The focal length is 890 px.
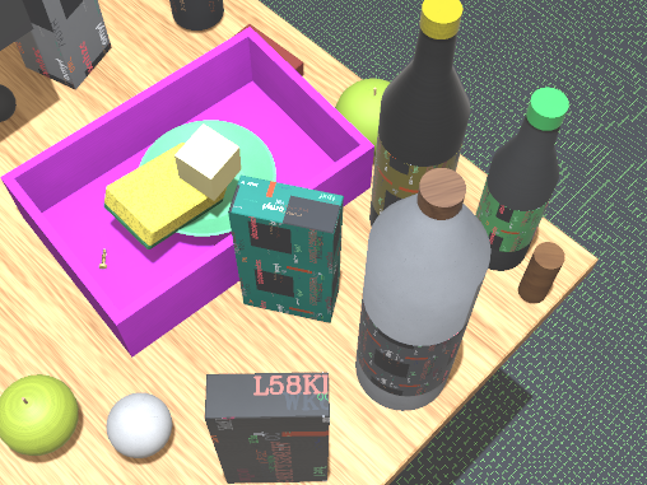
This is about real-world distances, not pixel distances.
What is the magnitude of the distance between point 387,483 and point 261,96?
44.4 cm

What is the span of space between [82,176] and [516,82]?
1.17 metres

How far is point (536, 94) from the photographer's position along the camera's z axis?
705 millimetres

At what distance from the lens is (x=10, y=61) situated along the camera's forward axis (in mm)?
1016

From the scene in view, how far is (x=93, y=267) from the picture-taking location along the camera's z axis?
0.88 meters

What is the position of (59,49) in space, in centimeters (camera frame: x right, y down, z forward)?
(-27.8, -20.4, 93.8)

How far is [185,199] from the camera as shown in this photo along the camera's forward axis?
86.1 cm

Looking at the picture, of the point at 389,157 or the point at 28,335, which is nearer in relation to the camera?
the point at 389,157

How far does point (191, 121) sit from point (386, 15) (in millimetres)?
1064

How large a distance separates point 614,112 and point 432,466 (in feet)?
2.74

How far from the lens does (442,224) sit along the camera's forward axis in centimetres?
57.7

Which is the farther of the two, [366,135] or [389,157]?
[366,135]

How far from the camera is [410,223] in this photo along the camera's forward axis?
1.940ft

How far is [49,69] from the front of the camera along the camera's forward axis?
0.99 metres

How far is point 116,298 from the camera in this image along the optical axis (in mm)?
867

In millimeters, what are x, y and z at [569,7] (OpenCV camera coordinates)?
(539, -516, 1950)
